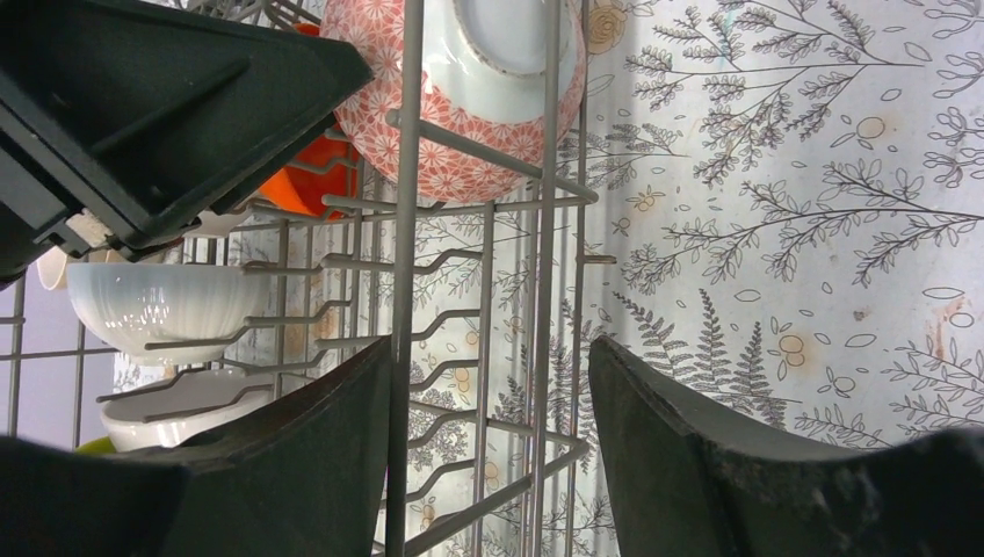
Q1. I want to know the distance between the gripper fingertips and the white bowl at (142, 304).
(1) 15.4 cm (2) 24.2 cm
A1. 2

